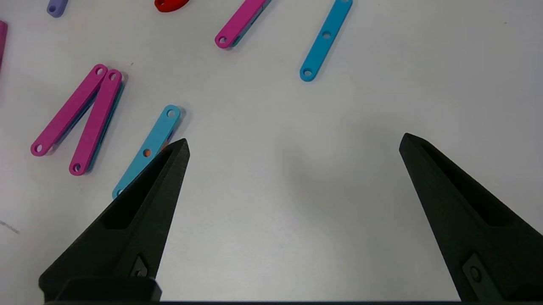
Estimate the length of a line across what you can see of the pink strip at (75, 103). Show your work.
Actual size ≈ 12.9 cm
Edges: (35, 155), (105, 66)
Size in the image = √((105 − 35)² + (155 − 66)²) = 113 px
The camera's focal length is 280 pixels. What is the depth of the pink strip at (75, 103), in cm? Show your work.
Distance from the camera = focal length × actual size / size in the image = 280 × 12.9 / 113 = 32.0 cm
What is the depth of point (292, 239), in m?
0.269
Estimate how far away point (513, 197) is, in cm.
25.6
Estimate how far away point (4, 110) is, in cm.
34.3
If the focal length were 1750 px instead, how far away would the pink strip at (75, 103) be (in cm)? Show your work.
Distance from the camera = focal length × actual size / size in the image = 1750 × 12.9 / 113 = 199.8 cm
